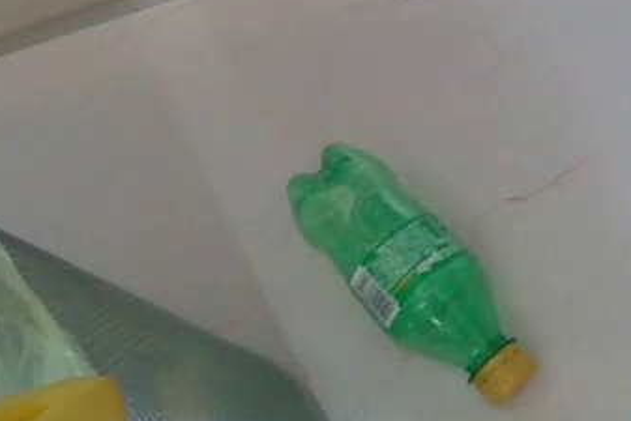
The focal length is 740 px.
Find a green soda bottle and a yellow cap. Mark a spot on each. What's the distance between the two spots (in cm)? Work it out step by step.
Green soda bottle: at (422, 287), depth ≈ 36.0 cm
Yellow cap: at (504, 375), depth ≈ 35.1 cm
Difference in the image plane ≈ 5.6 cm
Depth difference = 36.0 − 35.1 = 0.9 cm
Distance = √(difference in the image plane² + depth difference²) = √(5.6² + 0.9²) = 5.7 cm
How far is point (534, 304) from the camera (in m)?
0.388
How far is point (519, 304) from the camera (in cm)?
39.1
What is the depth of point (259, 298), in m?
0.460
